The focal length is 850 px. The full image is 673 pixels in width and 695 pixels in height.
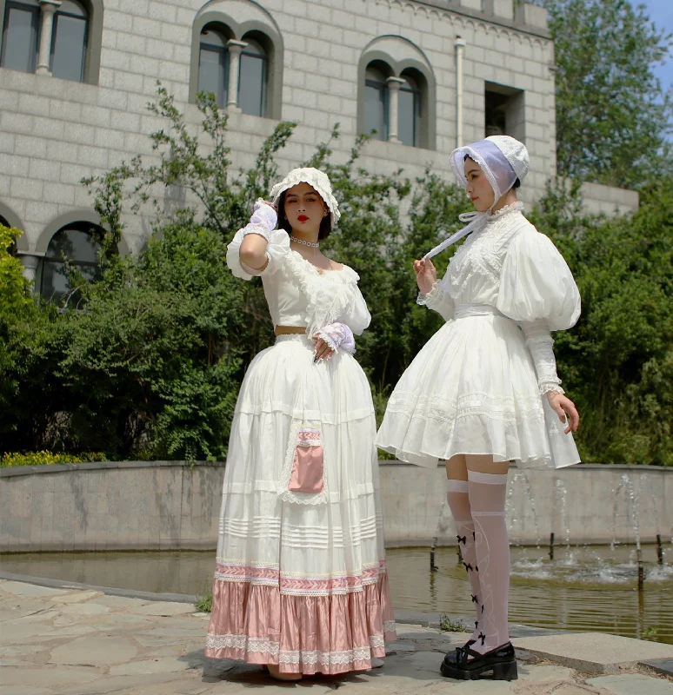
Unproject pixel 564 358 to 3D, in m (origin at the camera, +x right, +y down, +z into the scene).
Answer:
(3.88, 0.18, 14.46)

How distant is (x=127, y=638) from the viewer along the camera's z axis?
4289 mm

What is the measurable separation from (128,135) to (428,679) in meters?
12.0

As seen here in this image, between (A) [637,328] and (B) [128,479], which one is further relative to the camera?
(A) [637,328]

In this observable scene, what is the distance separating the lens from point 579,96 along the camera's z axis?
27.2 meters

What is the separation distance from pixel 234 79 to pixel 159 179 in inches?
102

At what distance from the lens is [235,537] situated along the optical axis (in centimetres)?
359

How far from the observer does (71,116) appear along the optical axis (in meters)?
13.4

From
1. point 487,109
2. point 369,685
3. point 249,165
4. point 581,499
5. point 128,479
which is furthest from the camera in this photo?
point 487,109

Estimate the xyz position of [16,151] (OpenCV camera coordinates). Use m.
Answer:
(-4.89, -3.00, 13.02)

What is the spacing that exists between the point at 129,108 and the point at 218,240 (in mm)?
3305

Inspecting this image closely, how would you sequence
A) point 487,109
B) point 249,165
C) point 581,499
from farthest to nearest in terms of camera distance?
point 487,109
point 249,165
point 581,499

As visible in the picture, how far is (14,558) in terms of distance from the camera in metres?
8.59

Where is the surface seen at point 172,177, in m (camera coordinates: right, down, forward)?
(-2.57, -2.67, 13.34)

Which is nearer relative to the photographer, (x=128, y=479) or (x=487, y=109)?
(x=128, y=479)

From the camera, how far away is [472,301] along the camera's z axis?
3803mm

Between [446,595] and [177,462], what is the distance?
4.33m

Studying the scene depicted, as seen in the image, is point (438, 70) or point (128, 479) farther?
point (438, 70)

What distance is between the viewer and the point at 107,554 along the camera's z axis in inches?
360

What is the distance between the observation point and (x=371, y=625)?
363 centimetres

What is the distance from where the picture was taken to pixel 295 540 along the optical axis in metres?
3.54

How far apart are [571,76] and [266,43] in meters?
15.7

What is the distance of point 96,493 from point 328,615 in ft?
21.6
